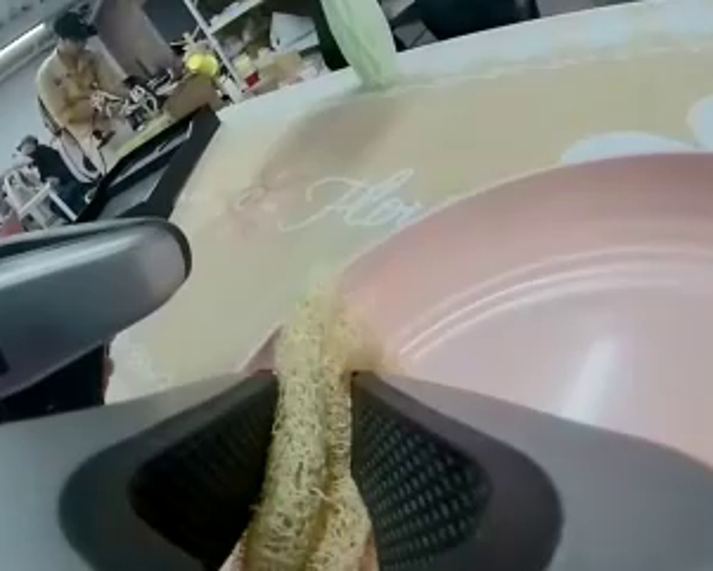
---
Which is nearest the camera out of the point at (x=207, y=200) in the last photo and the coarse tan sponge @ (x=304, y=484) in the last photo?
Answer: In the comparison between the point at (x=207, y=200) in the last photo and the coarse tan sponge @ (x=304, y=484) in the last photo, the closer to the camera is the coarse tan sponge @ (x=304, y=484) in the last photo.
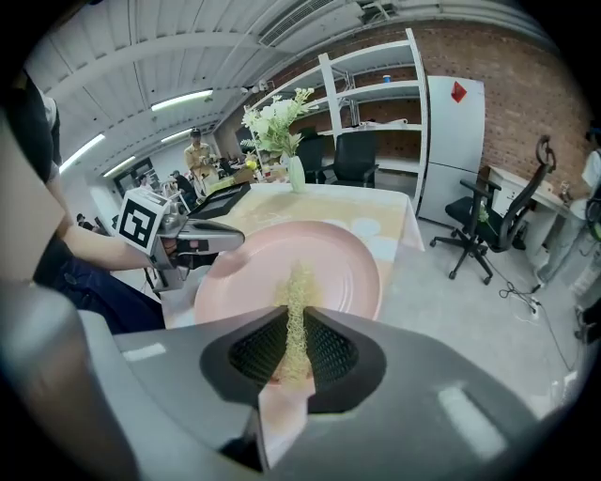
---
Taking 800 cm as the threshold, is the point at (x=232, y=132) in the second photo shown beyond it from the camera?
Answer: No.
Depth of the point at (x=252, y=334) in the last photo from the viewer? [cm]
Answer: Measured from the camera, the point at (x=252, y=334) in the last photo is 6.3 cm away.
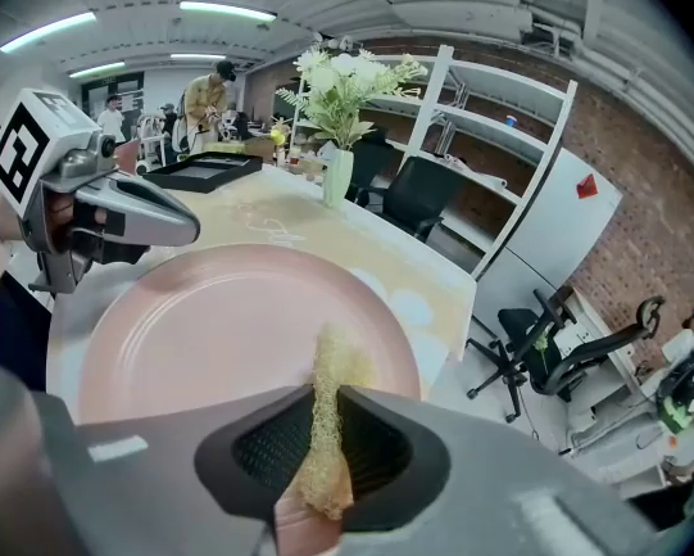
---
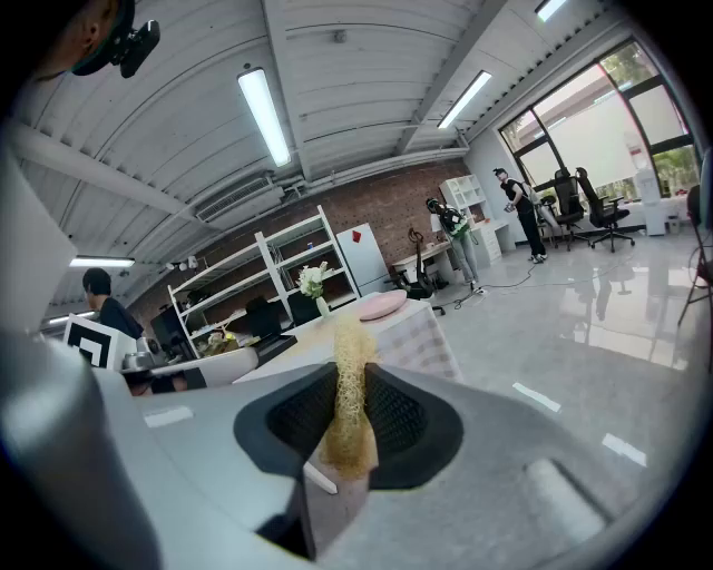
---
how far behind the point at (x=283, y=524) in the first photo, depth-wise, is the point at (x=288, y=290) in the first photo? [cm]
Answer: The distance from the camera to the point at (x=288, y=290) in the first photo minus the distance to the point at (x=283, y=524) in the first photo comes out to 9.7 cm.
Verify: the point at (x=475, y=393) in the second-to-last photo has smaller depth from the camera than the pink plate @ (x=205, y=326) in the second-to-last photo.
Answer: No.
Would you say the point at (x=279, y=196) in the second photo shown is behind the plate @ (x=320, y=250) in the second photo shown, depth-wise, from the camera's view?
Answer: Yes.
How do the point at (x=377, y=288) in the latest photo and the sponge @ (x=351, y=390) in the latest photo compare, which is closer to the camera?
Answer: Depth-wise, of the point at (x=377, y=288) in the latest photo and the sponge @ (x=351, y=390) in the latest photo, the nearer is the sponge @ (x=351, y=390) in the latest photo.
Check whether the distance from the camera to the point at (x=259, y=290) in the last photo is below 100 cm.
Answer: No.
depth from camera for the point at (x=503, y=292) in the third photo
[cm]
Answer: Along the camera's viewing axis, the point at (x=503, y=292) in the third photo is 133.6 cm out.
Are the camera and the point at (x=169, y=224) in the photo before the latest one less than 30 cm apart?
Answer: Yes.
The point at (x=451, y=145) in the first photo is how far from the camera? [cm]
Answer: From the lens, the point at (x=451, y=145) in the first photo is about 21.9 cm away.
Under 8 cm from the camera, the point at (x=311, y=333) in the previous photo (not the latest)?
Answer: No.
